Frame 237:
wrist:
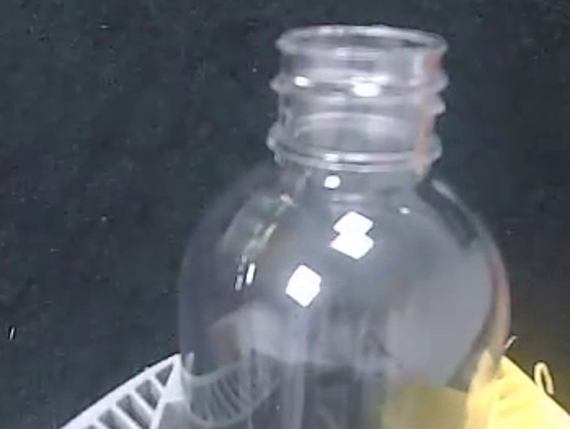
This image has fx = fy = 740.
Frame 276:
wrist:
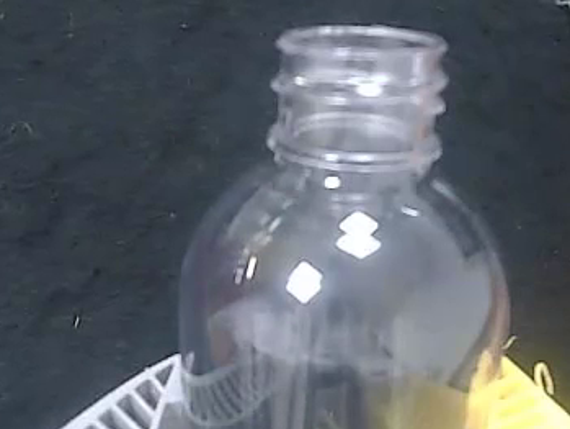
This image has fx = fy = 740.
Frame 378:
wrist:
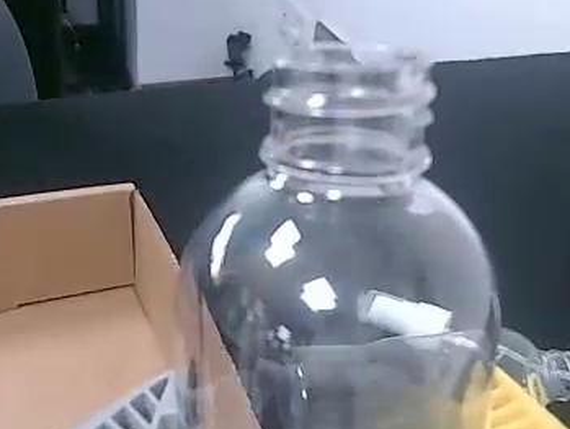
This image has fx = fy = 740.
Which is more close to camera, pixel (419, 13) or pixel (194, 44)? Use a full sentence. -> For pixel (419, 13) versus pixel (194, 44), closer to the camera is pixel (419, 13).
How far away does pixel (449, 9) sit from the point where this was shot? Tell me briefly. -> Pixel (449, 9) has a depth from the camera of 114.8 cm.
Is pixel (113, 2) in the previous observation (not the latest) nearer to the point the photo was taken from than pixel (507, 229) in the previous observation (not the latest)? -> No.
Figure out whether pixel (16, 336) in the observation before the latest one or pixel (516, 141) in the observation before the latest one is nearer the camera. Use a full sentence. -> Looking at pixel (516, 141) in the observation before the latest one and pixel (16, 336) in the observation before the latest one, the camera sits closer to pixel (16, 336) in the observation before the latest one.
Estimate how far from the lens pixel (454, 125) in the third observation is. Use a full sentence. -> The distance between the lens and pixel (454, 125) in the third observation is 53.2 cm.
